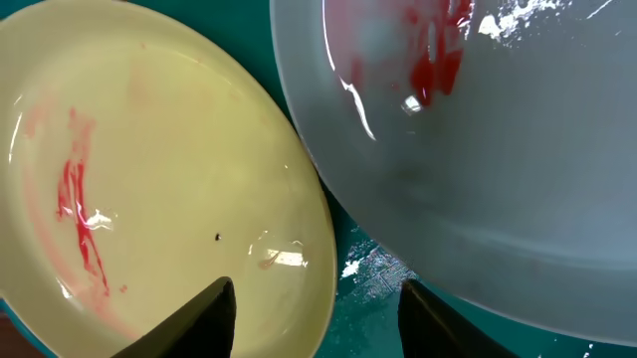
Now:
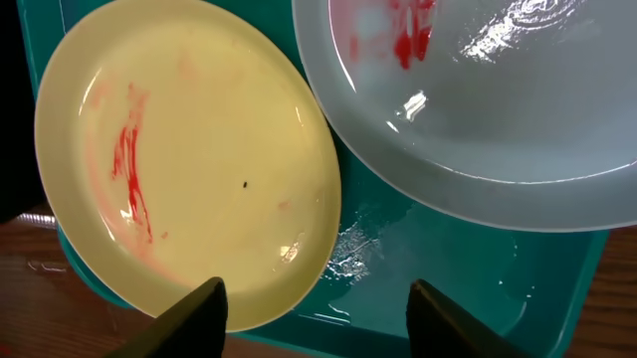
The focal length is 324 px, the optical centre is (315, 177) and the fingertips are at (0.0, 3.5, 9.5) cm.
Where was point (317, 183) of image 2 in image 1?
[306, 239]
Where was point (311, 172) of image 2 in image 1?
[299, 224]
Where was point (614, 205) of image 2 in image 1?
out of view
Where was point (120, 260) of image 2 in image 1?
[71, 313]
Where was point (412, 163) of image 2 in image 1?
[432, 230]
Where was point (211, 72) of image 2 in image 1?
[170, 97]
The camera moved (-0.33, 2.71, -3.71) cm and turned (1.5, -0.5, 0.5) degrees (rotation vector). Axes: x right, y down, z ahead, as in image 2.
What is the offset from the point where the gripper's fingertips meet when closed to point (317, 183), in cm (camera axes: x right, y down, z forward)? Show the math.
In image 1: (306, 239)
Lens distortion: small
Without the rotation = (306, 239) rotated by (-1.5, 0.5, -0.5) degrees = (309, 248)
Parallax in y = 248 - 183 = 65 px
Pixels from centre = 248 - 177 = 71 px
Depth = (focal length × move down - pixels from centre × move ahead) / parallax = (324 × 2.71 - 71 × (-3.71)) / 65 = (878.04 - (-263.41)) / 65 = 1141.45 / 65 = 17.6 cm
Right of the camera = (x - centre x) × depth / focal length = (317 - 315) × 17.6 / 324 = 0.1 cm
Down from the camera = (y - centre y) × depth / focal length = (183 - 177) × 17.6 / 324 = 0.3 cm
From the fingertips = (right, down, depth) - fingertips = (0.1, 0.3, 17.6) - (0.0, 3.5, 9.5) = (0.1, -3.2, 8.1) cm
Would closing now pinch that exact spot? no
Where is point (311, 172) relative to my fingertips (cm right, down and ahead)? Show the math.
In image 1: (299, 224)
Lens distortion: small
Without the rotation = (299, 224) rotated by (-1.5, 0.5, -0.5) degrees = (302, 233)
Parallax in y = 233 - 172 = 61 px
Pixels from centre = 233 - 177 = 56 px
Depth = (focal length × move down - pixels from centre × move ahead) / parallax = (324 × 2.71 - 56 × (-3.71)) / 61 = (878.04 - (-207.76)) / 61 = 1085.8 / 61 = 17.8 cm
Right of the camera = (x - centre x) × depth / focal length = (311 - 315) × 17.8 / 324 = -0.2 cm
Down from the camera = (y - centre y) × depth / focal length = (172 - 177) × 17.8 / 324 = -0.3 cm
From the fingertips = (right, down, depth) - fingertips = (-0.2, -0.3, 17.8) - (0.0, 3.5, 9.5) = (-0.2, -3.8, 8.3) cm
Would closing now pinch that exact spot? no
